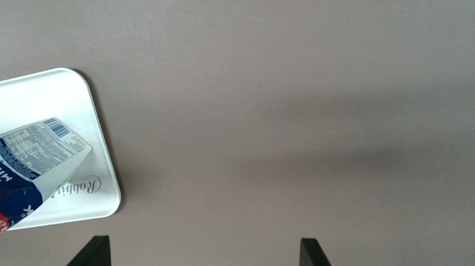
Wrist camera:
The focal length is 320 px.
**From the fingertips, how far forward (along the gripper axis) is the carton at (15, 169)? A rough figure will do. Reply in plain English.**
The fingertips would draw level with the carton at (15, 169) after a forward move of 0.20 meters.

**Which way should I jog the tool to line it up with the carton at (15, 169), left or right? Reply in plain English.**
For alignment with the carton at (15, 169), the direction of travel is left.

